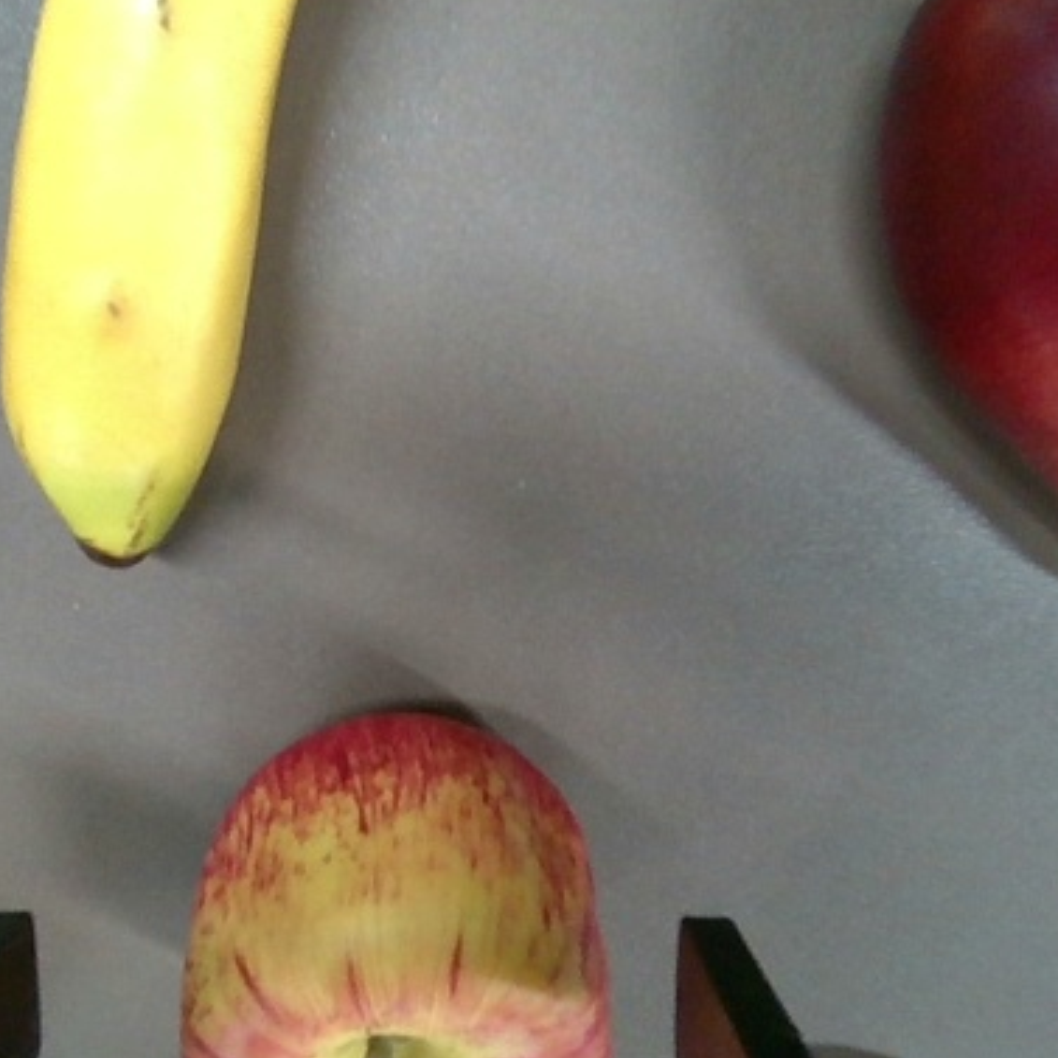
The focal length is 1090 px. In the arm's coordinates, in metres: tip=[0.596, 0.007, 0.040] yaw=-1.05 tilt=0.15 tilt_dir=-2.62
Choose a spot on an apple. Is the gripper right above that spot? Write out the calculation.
Apple: at (394, 958)
Spot straight below the gripper: (356, 975)
Error right in the image ≈ 0.007 m
Error up in the image ≈ 0.014 m
Image right, in the arm's axes = (cos(yaw), sin(yaw)) = (cos(-1.05), sin(-1.05)) = (0.498, -0.867)
Image up, in the arm's axes = (-sin(yaw), cos(yaw)) = (0.867, 0.498)
Move = error right * image right + error up * image up = 0.007 * (0.498, -0.867) + 0.014 * (0.867, 0.498) = (0.016, 0.001) m
Target = tip + move = (0.596, 0.007) + (0.016, 0.001) = (0.612, 0.008) m
Distance to move = sqrt(0.016^2 + 0.001^2) = 0.016 m
Lined up (within 0.02 m)? 0.016 < 0.02, so yes
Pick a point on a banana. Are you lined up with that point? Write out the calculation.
Banana: at (141, 192)
Spot straight below the gripper: (356, 975)
Error right in the image ≈ -0.026 m
Error up in the image ≈ 0.114 m
Image right, in the arm's axes = (cos(yaw), sin(yaw)) = (cos(-1.05), sin(-1.05)) = (0.498, -0.867)
Image up, in the arm's axes = (-sin(yaw), cos(yaw)) = (0.867, 0.498)
Move = error right * image right + error up * image up = -0.026 * (0.498, -0.867) + 0.114 * (0.867, 0.498) = (0.086, 0.079) m
Target = tip + move = (0.596, 0.007) + (0.086, 0.079) = (0.682, 0.086) m
Distance to move = sqrt(0.086^2 + 0.079^2) = 0.117 m
Lined up (within 0.02 m)? 0.117 >= 0.02, so no
